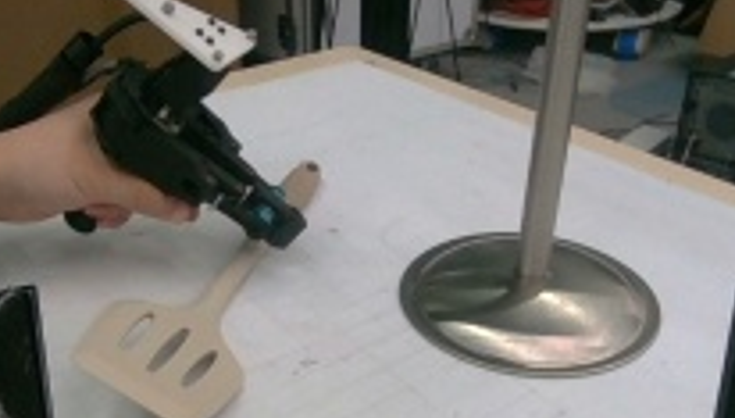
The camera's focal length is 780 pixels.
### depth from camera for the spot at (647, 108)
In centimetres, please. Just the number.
278.5

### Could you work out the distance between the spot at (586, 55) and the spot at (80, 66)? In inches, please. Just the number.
122.0

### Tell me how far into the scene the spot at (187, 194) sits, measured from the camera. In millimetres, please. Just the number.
443

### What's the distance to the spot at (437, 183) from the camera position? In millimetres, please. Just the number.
604

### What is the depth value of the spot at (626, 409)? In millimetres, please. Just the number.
378

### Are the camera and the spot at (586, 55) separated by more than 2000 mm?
Yes

